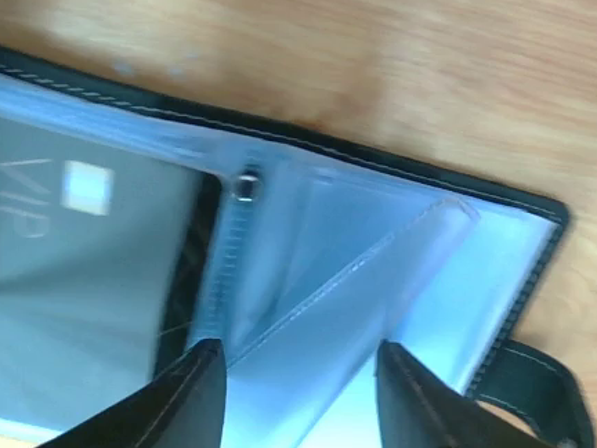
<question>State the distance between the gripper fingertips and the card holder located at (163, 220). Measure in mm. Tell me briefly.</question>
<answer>The gap is 45 mm.</answer>
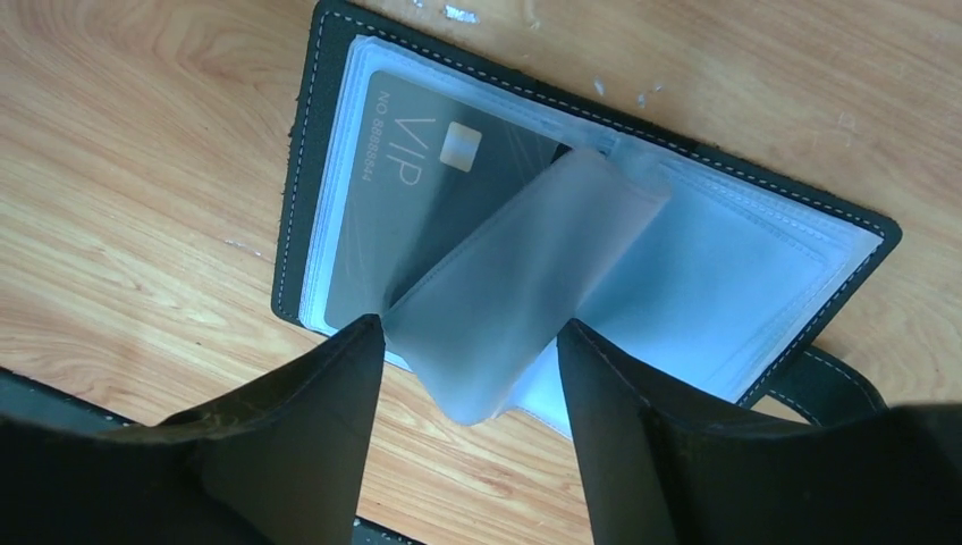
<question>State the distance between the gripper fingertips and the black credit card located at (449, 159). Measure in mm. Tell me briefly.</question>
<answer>The gap is 52 mm.</answer>
